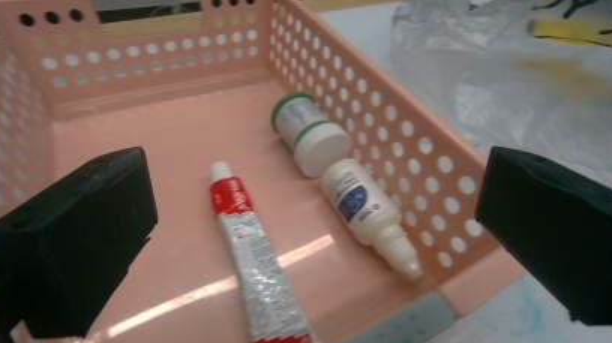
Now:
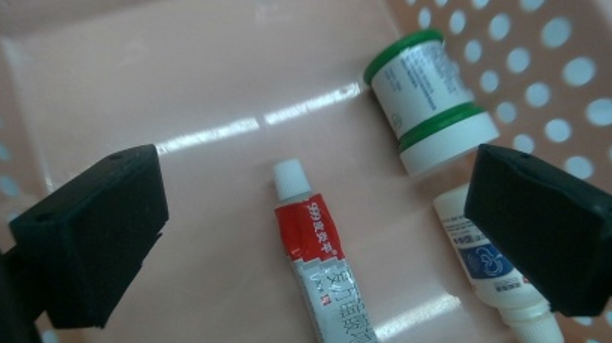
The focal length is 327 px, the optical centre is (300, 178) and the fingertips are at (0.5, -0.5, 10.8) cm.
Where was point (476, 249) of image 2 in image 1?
[344, 199]
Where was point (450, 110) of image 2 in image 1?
[314, 123]
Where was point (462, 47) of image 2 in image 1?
[324, 101]
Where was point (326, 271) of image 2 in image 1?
[240, 219]
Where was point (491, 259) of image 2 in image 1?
[353, 201]
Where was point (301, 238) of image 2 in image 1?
[224, 201]
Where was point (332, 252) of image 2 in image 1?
[246, 208]
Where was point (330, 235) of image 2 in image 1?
[245, 200]
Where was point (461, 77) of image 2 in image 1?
[322, 111]
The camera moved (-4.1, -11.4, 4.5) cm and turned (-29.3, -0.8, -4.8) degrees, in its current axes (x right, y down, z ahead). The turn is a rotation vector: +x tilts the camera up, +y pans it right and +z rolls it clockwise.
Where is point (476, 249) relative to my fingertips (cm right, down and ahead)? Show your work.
Same point in image 1: (344, 199)
Lens distortion: small
Without the rotation = (344, 199) rotated by (29.3, 0.8, 4.8) degrees = (359, 26)
Disparity in y = 26 - 249 = -223 px
Pixels from centre = 26 - 178 = -152 px
Depth = (focal length * move down - pixels from centre * move ahead) / disparity = (327 * (-11.4) - (-152) * 4.5) / (-223) = (-3727.8 - (-684)) / (-223) = -3043.8 / (-223) = 13.6 cm
Right of the camera = (x - centre x) * depth / focal length = (476 - 300) * 13.6 / 327 = 7.3 cm
Down from the camera = (y - centre y) * depth / focal length = (249 - 178) * 13.6 / 327 = 3.0 cm
From the fingertips = (right, down, depth) - fingertips = (7.3, 3.0, 13.6) - (0.5, -0.5, 10.8) = (6.8, 3.5, 2.8) cm
Would closing now pinch that exact spot? no
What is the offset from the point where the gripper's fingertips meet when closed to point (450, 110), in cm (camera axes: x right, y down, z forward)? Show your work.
Same point in image 1: (314, 123)
Lens distortion: small
Without the rotation = (314, 123) rotated by (29.3, 0.8, 4.8) degrees = (337, -83)
Disparity in y = -83 - 110 = -193 px
Pixels from centre = -83 - 178 = -261 px
Depth = (focal length * move down - pixels from centre * move ahead) / disparity = (327 * (-11.4) - (-261) * 4.5) / (-193) = (-3727.8 - (-1174.5)) / (-193) = -2553.3 / (-193) = 13.2 cm
Right of the camera = (x - centre x) * depth / focal length = (450 - 300) * 13.2 / 327 = 6.1 cm
Down from the camera = (y - centre y) * depth / focal length = (110 - 178) * 13.2 / 327 = -2.7 cm
From the fingertips = (right, down, depth) - fingertips = (6.1, -2.7, 13.2) - (0.5, -0.5, 10.8) = (5.6, -2.2, 2.4) cm
Would closing now pinch that exact spot? no
